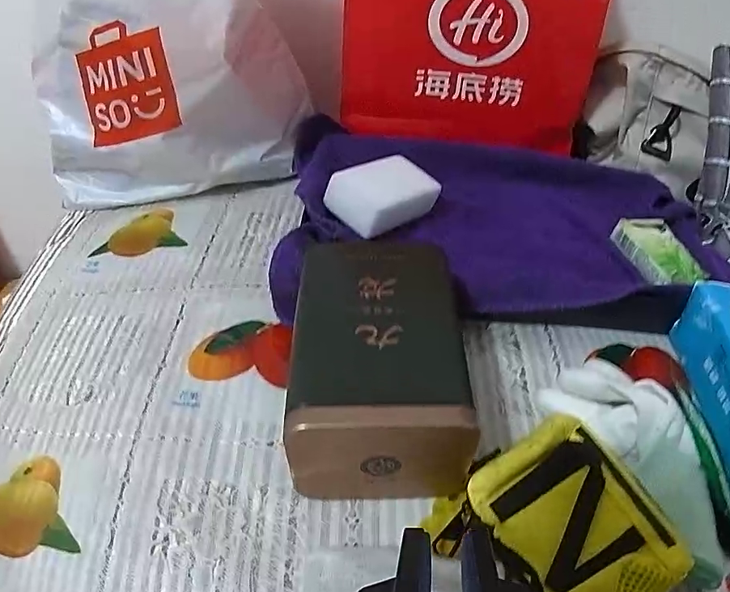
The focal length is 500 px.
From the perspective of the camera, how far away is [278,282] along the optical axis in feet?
0.966

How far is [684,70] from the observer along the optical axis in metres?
0.393

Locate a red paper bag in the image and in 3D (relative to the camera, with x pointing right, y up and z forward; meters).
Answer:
(474,18), at (0.081, 0.249, 0.380)

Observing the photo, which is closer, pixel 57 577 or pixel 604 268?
pixel 57 577

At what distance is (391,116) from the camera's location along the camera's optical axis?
453mm

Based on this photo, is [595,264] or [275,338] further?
[595,264]

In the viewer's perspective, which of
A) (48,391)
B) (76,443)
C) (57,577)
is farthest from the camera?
(48,391)

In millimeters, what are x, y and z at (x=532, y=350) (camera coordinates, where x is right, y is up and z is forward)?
(105, -33, 300)

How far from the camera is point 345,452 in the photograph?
0.645ft

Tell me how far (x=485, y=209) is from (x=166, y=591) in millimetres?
369

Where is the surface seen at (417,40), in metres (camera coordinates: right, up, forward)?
(0.036, 0.229, 0.399)

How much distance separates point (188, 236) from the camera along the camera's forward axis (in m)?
0.386

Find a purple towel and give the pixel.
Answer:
(532, 234)

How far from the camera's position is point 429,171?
0.447 metres

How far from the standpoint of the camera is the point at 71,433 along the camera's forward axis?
250 mm

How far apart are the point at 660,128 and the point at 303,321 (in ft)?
1.394

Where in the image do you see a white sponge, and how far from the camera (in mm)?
[383,196], 358 mm

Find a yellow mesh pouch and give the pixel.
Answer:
[573,534]

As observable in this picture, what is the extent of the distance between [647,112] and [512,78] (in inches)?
6.08

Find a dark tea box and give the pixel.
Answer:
[378, 373]

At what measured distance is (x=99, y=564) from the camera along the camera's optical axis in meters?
0.192

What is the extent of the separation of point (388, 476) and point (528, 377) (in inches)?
4.71
